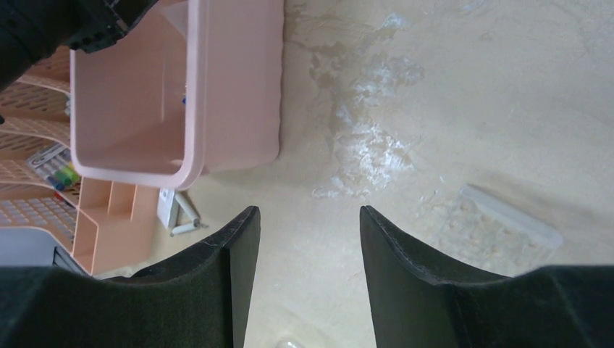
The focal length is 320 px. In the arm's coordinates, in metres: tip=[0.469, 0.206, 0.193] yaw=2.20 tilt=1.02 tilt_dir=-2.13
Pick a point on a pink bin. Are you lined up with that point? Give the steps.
Pink bin: pixel (150, 141)
Spot straight below the gripper: (407, 196)
Offset right in the image ≈ -0.333 m
Offset up in the image ≈ 0.071 m
Image right, in the arm's axes = (cos(yaw), sin(yaw)) = (cos(2.20), sin(2.20)) = (-0.589, 0.808)
Image up, in the arm's axes = (-sin(yaw), cos(yaw)) = (-0.808, -0.589)
Move = offset right × image right + offset up × image up = -0.333 × (-0.589, 0.808) + 0.071 × (-0.808, -0.589) = (0.139, -0.311) m
Goal = tip + move = (0.469, 0.206) + (0.139, -0.311) = (0.608, -0.105) m
Length of the move = √(0.139² + (-0.311)²) = 0.341 m
Lined up (within 0.02 m)? 0.341 ≥ 0.02, so no
